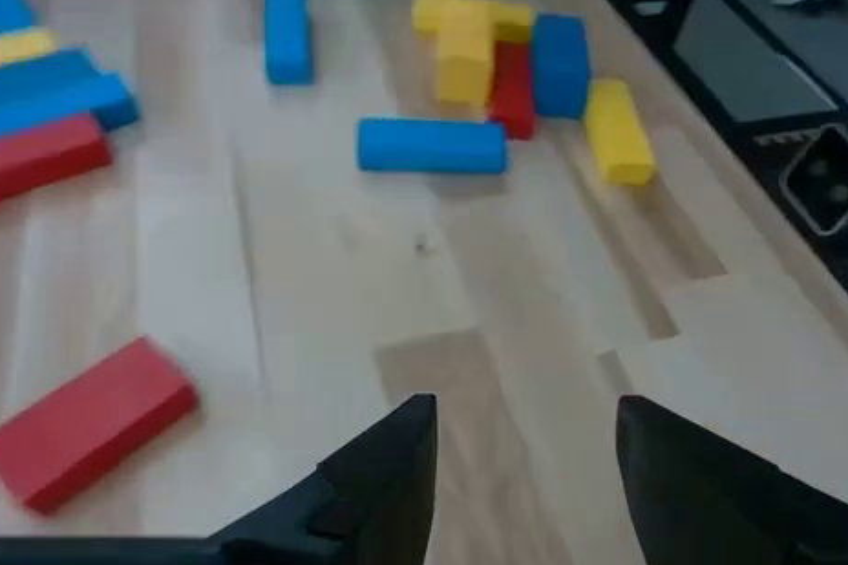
Input: What's the distance to the yellow block at (x=618, y=138) from the camera position? (in m) Tell me briefly.
Output: The depth is 0.316 meters.
Input: In which direction and by how much should the end effector translate sideways to align with the yellow block at (x=618, y=138)? (in m) Tell me briefly.
Output: It comes to 0.066 meters to the right.
Input: In gripper coordinates, how is the red block at (x=70, y=437) offset from the fingertips? (in m) Reply in plain English.
Output: 0.143 meters to the left, 0.048 meters down and 0.070 meters forward, gripper frame.
Input: How far left or right of the fingertips is the blue block at (x=402, y=145)? (in m) Tell me briefly.
Output: Should be 0.047 meters to the left.
Input: How far ahead along the tool axis is the blue block at (x=402, y=145) from the TCP? (in m) Tell me briefly.
Output: About 0.208 meters, forward only.
Input: Estimate the vertical offset, in the tool frame, from the end-effector axis to the yellow block at (x=618, y=138). (in m) Tell me briefly.
Output: Should be 0.037 meters up.
